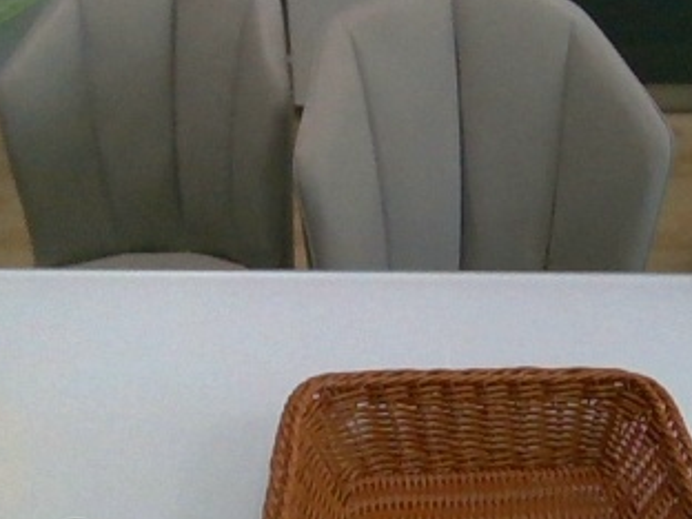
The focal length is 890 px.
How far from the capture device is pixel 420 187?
113.4 centimetres

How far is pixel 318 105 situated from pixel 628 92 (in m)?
0.364

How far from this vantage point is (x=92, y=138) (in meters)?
1.454

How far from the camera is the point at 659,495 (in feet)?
1.612

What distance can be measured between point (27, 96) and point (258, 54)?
36.2cm

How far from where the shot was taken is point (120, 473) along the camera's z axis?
0.600 meters

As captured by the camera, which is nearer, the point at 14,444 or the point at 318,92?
the point at 14,444

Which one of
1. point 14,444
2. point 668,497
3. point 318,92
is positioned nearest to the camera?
point 668,497

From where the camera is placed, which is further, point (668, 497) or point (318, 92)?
point (318, 92)

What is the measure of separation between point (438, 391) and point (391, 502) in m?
0.076

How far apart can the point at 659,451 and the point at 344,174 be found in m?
0.631

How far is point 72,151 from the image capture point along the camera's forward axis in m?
1.434

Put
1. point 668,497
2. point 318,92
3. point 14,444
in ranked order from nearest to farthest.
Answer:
point 668,497 → point 14,444 → point 318,92

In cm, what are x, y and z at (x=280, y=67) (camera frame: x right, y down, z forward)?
(-9.0, -26.7, 128.5)

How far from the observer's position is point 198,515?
0.556m

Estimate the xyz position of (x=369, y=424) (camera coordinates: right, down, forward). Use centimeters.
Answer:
(1.5, 10.8, 56.8)

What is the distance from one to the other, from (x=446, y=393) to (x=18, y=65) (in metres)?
1.034

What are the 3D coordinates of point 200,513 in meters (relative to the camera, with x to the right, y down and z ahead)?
(-0.093, 0.163, 0.557)

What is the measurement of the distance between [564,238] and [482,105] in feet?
0.651

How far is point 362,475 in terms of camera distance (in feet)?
1.854

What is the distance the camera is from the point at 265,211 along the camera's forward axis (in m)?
1.347

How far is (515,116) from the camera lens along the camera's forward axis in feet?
3.633
